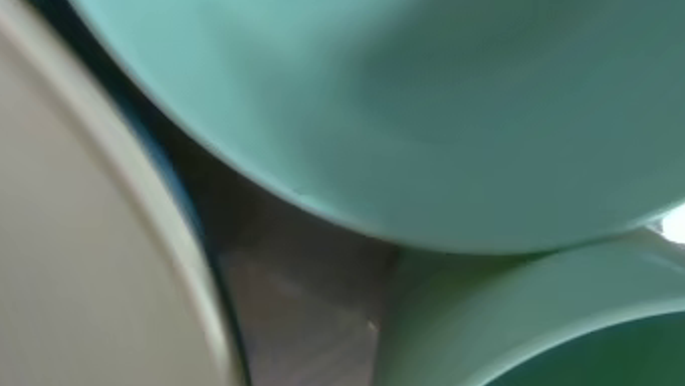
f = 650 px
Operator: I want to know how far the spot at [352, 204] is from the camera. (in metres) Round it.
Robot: 0.08 metres
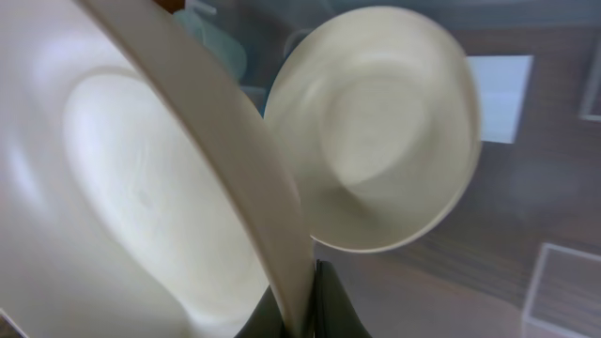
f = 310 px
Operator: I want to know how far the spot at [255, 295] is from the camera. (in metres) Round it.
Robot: 0.14 metres
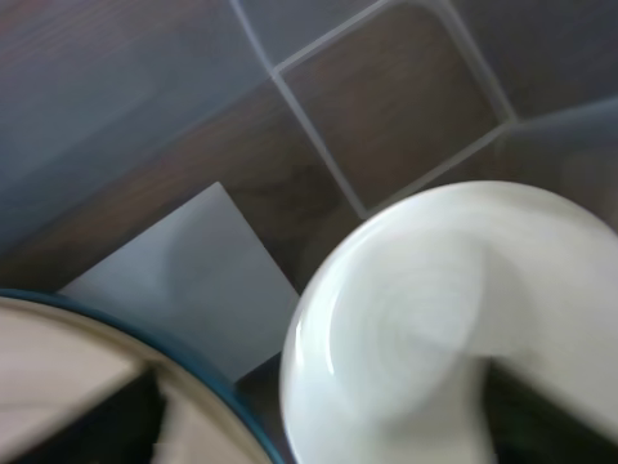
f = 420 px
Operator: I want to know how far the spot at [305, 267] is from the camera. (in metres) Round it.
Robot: 0.18 metres
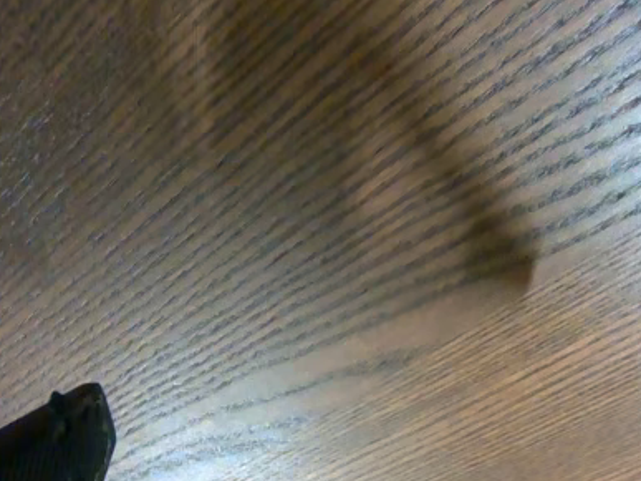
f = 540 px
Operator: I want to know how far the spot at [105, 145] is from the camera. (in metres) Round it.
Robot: 0.11 metres
